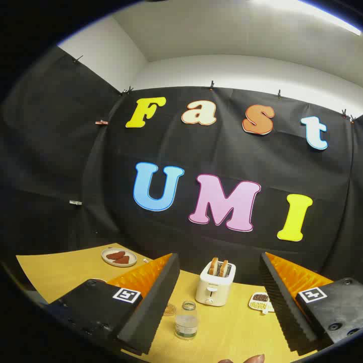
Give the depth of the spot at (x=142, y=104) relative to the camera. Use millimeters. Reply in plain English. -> The spot at (x=142, y=104) lies at roughly 1183 mm from the camera.
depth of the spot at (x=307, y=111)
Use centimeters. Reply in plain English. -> The spot at (x=307, y=111) lies at roughly 76.6 cm from the camera.
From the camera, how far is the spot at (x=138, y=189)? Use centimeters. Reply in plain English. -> The spot at (x=138, y=189) sits 102.9 cm from the camera.
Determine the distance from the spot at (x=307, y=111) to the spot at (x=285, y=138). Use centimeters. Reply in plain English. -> The real-world distance between the spot at (x=307, y=111) and the spot at (x=285, y=138) is approximately 34.2 cm.
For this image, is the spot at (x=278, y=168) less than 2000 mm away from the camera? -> yes
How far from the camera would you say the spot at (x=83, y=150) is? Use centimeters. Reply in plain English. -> The estimated depth of the spot at (x=83, y=150) from the camera is 114.8 cm.
